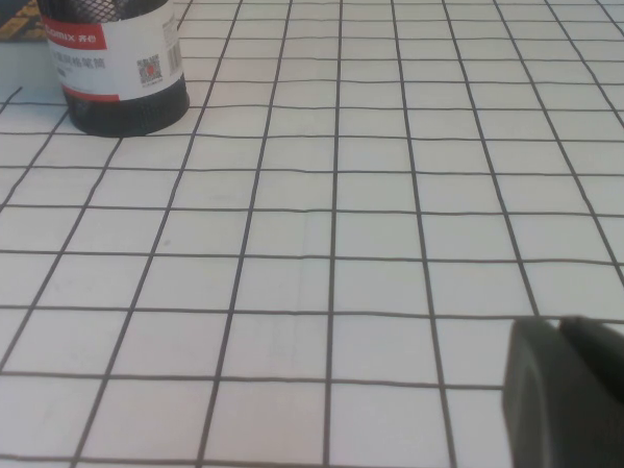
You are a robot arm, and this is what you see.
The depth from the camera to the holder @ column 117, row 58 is 38.6 cm.
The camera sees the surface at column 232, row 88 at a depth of 47.0 cm.
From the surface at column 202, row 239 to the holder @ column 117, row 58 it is 13.2 cm.
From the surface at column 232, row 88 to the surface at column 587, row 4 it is 33.7 cm.
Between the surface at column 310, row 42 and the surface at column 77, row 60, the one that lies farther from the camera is the surface at column 310, row 42.
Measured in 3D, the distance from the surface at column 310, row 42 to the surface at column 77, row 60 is 20.6 cm.
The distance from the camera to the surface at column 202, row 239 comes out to 33.9 cm.
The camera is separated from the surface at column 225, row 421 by 25.2 cm.
